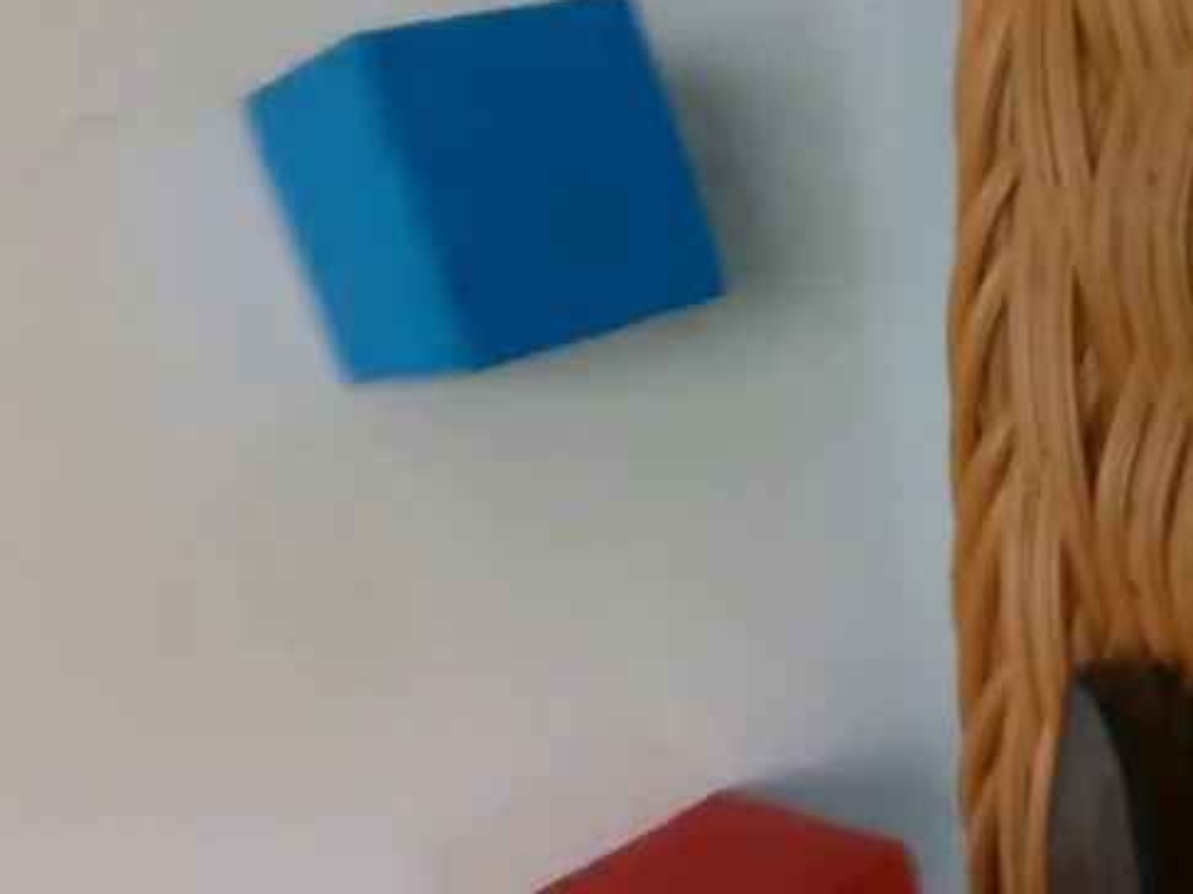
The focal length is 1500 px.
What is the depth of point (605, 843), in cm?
28.4
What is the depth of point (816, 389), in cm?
32.6
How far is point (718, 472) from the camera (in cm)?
30.9
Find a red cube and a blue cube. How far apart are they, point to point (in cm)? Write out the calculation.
Red cube: at (730, 846), depth ≈ 27.8 cm
Blue cube: at (484, 180), depth ≈ 22.6 cm
Difference in the image plane ≈ 12.4 cm
Depth difference = 27.8 - 22.6 = 5.2 cm
Total distance = √(difference in the image plane² + depth difference²) = √(12.4² + 5.2²) = 13.4 cm
